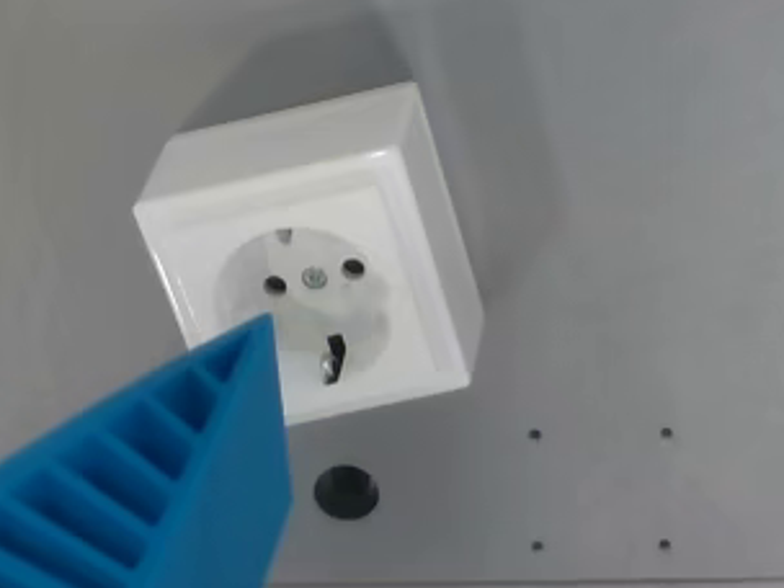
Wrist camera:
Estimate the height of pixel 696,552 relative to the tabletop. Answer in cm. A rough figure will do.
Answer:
~0 centimetres.
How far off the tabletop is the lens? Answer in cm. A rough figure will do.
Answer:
~37 centimetres.
